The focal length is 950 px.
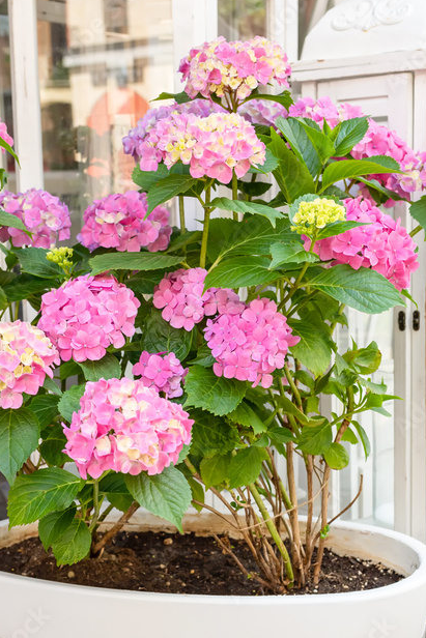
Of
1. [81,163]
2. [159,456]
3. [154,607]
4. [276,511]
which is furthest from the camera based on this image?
[81,163]

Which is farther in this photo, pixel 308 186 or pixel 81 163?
pixel 81 163

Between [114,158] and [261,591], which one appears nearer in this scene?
[261,591]

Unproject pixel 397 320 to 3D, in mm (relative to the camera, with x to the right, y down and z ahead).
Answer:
(317, 3, 1635)

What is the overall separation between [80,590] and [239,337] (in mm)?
416

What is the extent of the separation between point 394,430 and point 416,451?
0.05 meters

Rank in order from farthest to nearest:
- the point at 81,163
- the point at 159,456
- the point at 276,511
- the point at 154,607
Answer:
1. the point at 81,163
2. the point at 276,511
3. the point at 154,607
4. the point at 159,456

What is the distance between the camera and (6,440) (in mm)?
1104

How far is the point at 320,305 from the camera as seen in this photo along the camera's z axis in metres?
1.26

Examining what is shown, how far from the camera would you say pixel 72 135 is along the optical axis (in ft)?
6.81

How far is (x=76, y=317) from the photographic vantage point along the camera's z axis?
3.69 feet

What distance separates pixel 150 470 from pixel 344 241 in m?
0.38

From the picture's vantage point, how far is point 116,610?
124cm

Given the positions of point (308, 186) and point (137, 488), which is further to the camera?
point (308, 186)

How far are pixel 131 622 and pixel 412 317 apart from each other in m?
0.71

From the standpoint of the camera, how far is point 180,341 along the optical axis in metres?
1.26

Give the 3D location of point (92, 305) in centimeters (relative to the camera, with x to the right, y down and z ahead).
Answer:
(-14, -2, 113)

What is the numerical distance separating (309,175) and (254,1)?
3.01ft

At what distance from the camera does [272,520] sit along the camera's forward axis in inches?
53.4

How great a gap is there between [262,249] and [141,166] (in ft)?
0.66

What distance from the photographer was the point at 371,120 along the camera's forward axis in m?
1.66

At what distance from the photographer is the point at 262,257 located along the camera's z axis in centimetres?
121

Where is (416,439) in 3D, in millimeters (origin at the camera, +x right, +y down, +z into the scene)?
(351, 209, 1631)
